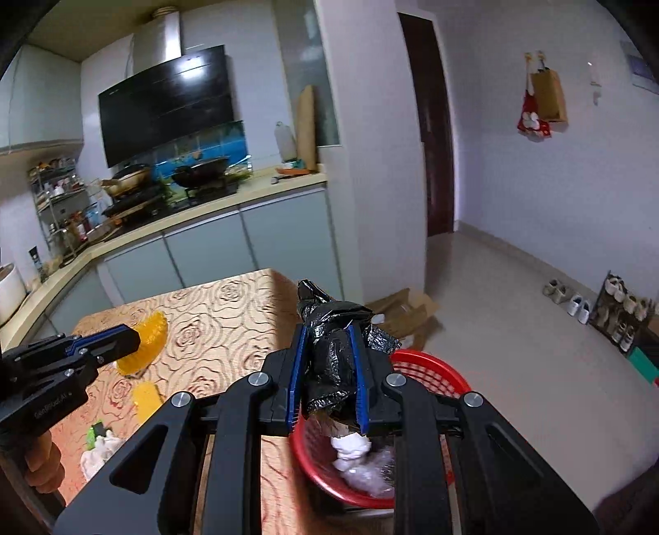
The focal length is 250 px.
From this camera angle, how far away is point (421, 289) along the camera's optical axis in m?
1.156

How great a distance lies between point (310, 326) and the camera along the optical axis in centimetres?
12.2

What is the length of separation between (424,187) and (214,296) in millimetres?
842

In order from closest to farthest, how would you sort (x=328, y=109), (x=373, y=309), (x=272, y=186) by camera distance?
(x=328, y=109) < (x=272, y=186) < (x=373, y=309)

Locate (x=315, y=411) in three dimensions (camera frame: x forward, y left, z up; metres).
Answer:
(0.090, 0.005, -0.057)

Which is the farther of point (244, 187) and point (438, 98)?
point (438, 98)

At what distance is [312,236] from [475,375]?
97.6cm

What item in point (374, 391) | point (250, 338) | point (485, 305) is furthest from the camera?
point (485, 305)

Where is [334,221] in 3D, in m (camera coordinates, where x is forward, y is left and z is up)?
(1.119, -0.031, 0.218)

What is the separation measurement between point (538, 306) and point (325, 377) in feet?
5.414

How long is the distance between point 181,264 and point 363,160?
0.872 meters

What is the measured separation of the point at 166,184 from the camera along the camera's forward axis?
1282 millimetres

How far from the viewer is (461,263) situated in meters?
1.690

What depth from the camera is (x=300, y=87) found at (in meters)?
1.036

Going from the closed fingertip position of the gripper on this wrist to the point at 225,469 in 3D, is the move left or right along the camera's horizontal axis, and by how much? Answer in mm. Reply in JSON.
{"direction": "left", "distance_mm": 25}

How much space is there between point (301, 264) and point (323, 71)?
2.799 ft

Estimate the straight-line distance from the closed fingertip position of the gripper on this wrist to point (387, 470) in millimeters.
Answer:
273

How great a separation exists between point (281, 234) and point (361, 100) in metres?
0.652

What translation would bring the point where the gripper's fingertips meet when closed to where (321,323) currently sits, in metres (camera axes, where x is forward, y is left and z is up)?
(-0.006, 0.004, 0.010)

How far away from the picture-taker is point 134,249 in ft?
2.912

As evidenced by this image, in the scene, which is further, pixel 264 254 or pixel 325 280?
pixel 325 280

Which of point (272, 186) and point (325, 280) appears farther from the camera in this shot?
point (325, 280)

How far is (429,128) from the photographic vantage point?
1709 millimetres

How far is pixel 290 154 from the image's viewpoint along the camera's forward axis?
4.516 feet

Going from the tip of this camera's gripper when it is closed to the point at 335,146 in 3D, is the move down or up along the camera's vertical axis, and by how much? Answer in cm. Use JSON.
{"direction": "up", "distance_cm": 48.7}

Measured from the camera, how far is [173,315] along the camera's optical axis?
453 mm

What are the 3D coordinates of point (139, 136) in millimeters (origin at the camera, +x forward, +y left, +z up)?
(998, 1073, 770)
